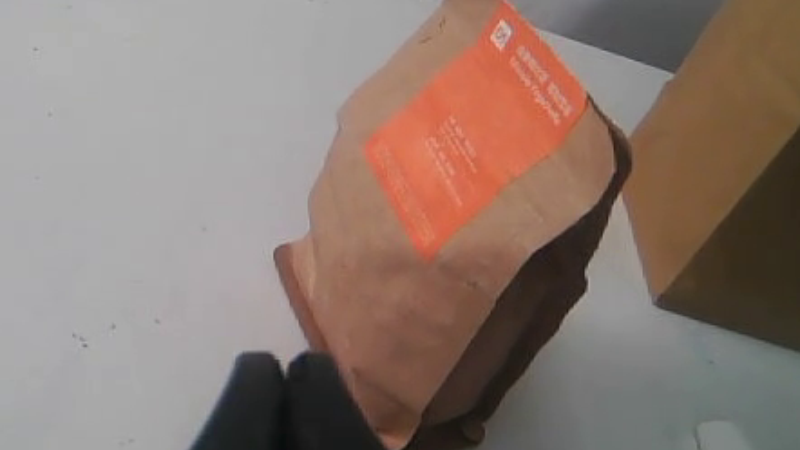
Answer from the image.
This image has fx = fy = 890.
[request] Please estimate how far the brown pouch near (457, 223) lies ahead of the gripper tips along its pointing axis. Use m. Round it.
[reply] about 0.20 m
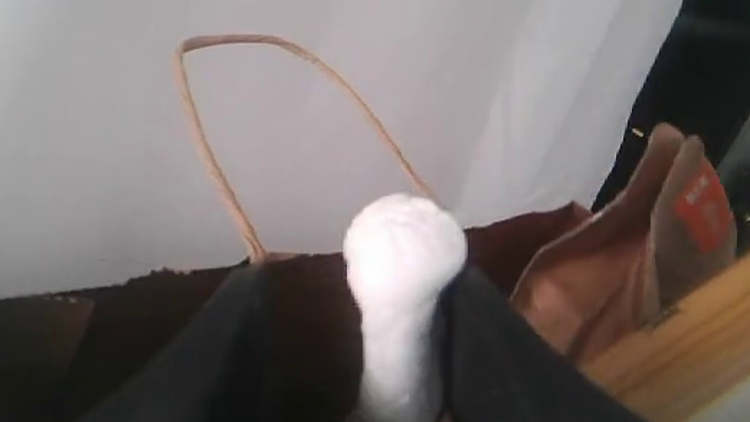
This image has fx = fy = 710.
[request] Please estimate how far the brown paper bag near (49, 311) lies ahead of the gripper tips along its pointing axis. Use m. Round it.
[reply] about 0.02 m
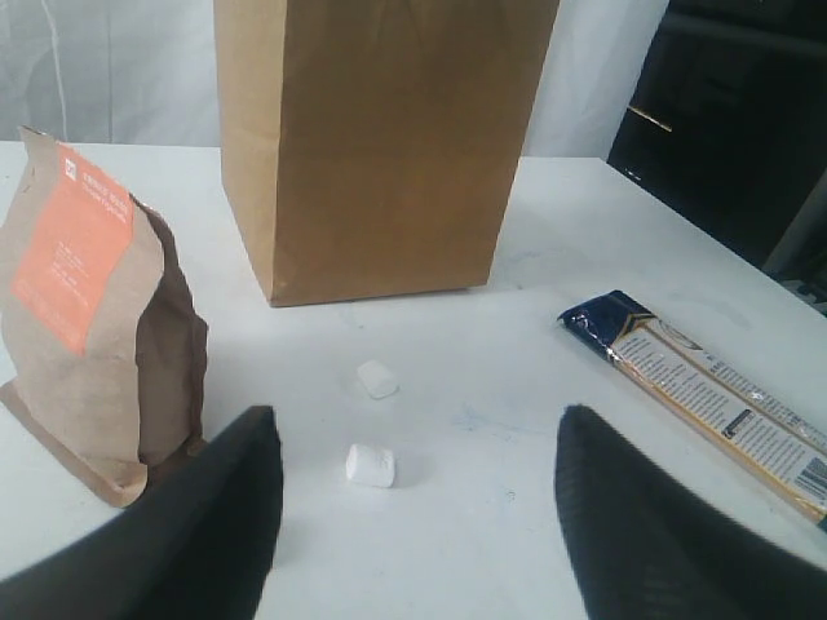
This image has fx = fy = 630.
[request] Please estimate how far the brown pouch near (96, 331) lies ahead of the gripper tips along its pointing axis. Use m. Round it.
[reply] about 0.17 m
